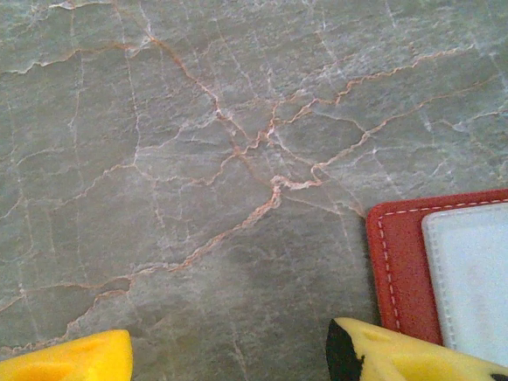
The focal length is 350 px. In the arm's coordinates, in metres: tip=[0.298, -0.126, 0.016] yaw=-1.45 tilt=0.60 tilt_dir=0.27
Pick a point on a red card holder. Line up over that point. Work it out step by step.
Red card holder: at (394, 231)
Where the gripper would land: (230, 332)
Gap right in the picture ≈ 0.046 m
Gap up in the picture ≈ 0.028 m
Picture right, in the arm's axes = (cos(yaw), sin(yaw)) = (cos(-1.45), sin(-1.45)) = (0.121, -0.993)
Picture up, in the arm's axes = (-sin(yaw), cos(yaw)) = (0.993, 0.121)
Move = gap right × picture right + gap up × picture up = 0.046 × (0.121, -0.993) + 0.028 × (0.993, 0.121) = (0.033, -0.042) m
New position = tip + move = (0.298, -0.126) + (0.033, -0.042) = (0.331, -0.168) m
Length of the move = √(0.033² + (-0.042)²) = 0.053 m
Lined up already (within 0.02 m)? 0.053 ≥ 0.02, so no
